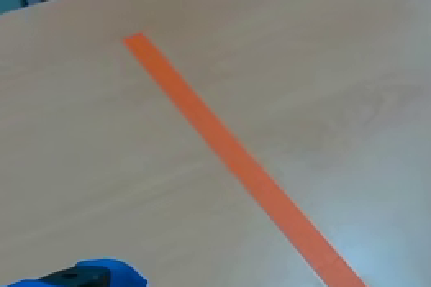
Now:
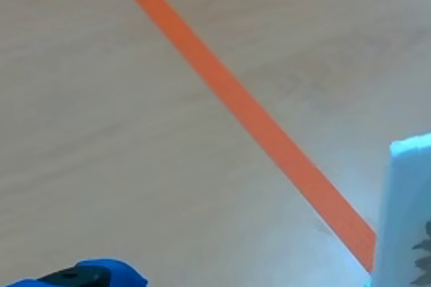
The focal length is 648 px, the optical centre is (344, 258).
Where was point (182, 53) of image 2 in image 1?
[185, 113]
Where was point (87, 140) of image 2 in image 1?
[93, 199]
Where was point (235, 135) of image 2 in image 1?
[234, 193]
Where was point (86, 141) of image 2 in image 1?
[91, 200]
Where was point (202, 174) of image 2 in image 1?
[203, 232]
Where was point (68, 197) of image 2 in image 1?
[73, 255]
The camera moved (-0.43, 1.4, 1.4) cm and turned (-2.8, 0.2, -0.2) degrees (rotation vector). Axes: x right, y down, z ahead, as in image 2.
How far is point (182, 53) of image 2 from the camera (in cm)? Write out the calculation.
Same point in image 1: (185, 113)
Lens distortion: small
Corrected for the turn = (185, 113) rotated by (2.8, -0.2, 0.2) degrees = (181, 79)
Shift in y = 79 - 53 = 26 px
Pixels from centre = 79 - 258 = -179 px
Depth = (focal length * move down - pixels from centre * move ahead) / shift = (648 * 1.4 - (-179) * 1.4) / 26 = (907.2 - (-250.6)) / 26 = 1157.8 / 26 = 44.5 cm
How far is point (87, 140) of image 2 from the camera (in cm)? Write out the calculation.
Same point in image 1: (93, 199)
Lens distortion: small
Corrected for the turn = (93, 199) rotated by (2.8, -0.2, 0.2) degrees = (89, 166)
Shift in y = 166 - 140 = 26 px
Pixels from centre = 166 - 258 = -92 px
Depth = (focal length * move down - pixels from centre * move ahead) / shift = (648 * 1.4 - (-92) * 1.4) / 26 = (907.2 - (-128.8)) / 26 = 1036 / 26 = 39.8 cm
